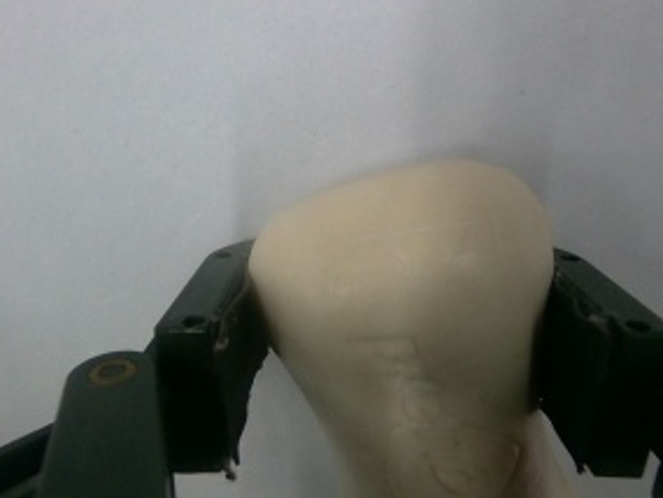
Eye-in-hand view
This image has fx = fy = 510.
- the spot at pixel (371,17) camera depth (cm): 9.6
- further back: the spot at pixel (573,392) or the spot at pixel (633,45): spot at pixel (633,45)
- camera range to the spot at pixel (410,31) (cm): 9.6
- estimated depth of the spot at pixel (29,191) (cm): 10.8
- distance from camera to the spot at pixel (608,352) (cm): 6.5
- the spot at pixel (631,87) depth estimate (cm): 9.7
